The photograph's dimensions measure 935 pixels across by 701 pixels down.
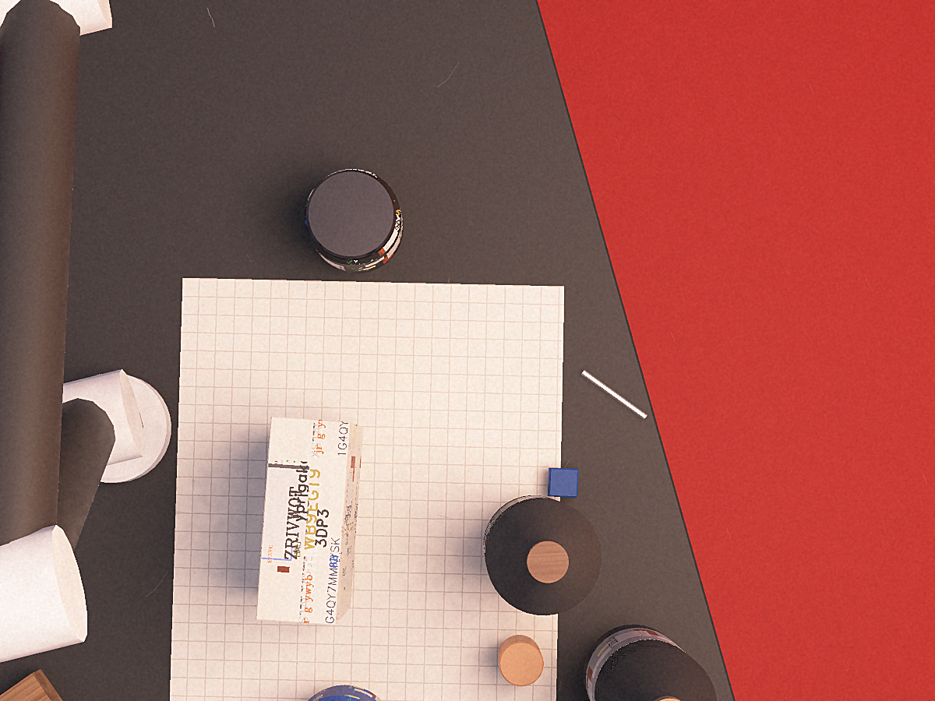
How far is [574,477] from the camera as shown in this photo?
173.6cm

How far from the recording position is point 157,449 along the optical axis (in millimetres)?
1729

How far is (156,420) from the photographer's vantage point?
5.675ft

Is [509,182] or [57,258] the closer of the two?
[57,258]

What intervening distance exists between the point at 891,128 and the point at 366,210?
1261 mm

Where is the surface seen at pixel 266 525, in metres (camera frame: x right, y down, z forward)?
(-0.155, 0.135, 1.553)

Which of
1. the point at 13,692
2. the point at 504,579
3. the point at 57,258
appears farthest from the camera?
the point at 13,692

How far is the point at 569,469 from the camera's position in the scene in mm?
1737

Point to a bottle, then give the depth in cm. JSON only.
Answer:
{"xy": [541, 554], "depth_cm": 144.8}

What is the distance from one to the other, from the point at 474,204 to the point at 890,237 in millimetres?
1105

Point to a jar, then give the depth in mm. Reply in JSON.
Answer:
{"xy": [354, 220], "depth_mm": 1675}

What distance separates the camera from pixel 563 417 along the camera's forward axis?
1.765 m

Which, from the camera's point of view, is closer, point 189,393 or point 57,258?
point 57,258

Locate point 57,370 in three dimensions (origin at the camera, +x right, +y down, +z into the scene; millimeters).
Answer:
(-257, 12, 1263)

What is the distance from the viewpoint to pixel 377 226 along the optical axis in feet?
5.496

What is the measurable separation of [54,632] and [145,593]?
0.569 m

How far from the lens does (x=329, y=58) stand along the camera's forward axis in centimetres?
178.4

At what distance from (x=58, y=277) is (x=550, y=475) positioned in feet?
1.909

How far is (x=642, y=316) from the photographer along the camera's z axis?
271.9 cm
